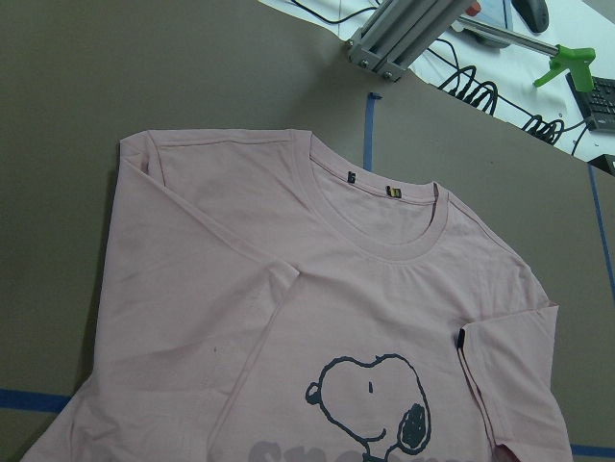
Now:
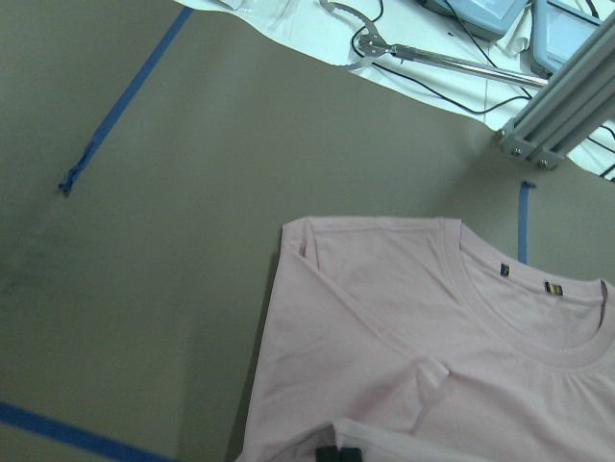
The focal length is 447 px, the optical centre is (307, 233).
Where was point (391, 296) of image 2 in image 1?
[243, 208]
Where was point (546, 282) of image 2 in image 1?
[387, 187]
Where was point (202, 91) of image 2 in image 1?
out of view
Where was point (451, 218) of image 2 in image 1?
[301, 130]
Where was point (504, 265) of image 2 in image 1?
[350, 173]
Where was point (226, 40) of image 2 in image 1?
out of view
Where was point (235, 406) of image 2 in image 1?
[82, 329]
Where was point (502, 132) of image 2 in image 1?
[350, 42]
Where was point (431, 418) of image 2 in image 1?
[284, 315]
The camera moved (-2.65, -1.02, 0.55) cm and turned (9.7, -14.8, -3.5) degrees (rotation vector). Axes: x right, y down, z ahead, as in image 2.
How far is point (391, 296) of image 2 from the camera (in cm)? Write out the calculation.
Same point in image 1: (243, 208)
Lens distortion: small
Without the rotation = (243, 208) rotated by (-9.7, 14.8, 3.5) degrees = (359, 284)
Disparity in x = 359 - 391 = -32 px
Pixels from centre = 359 - 307 = 52 px
Depth = (focal length * move right - pixels from centre * move ahead) / disparity = (447 * (-2.65) - 52 * 0.55) / (-32) = (-1184.55 - 28.6) / (-32) = -1213.15 / (-32) = 37.9 cm
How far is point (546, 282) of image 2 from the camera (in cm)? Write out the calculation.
Same point in image 1: (387, 187)
Lens distortion: small
Without the rotation = (387, 187) rotated by (-9.7, 14.8, 3.5) degrees = (515, 272)
Disparity in x = 515 - 546 = -31 px
Pixels from centre = 515 - 307 = 208 px
Depth = (focal length * move right - pixels from centre * move ahead) / disparity = (447 * (-2.65) - 208 * 0.55) / (-31) = (-1184.55 - 114.4) / (-31) = -1298.95 / (-31) = 41.9 cm
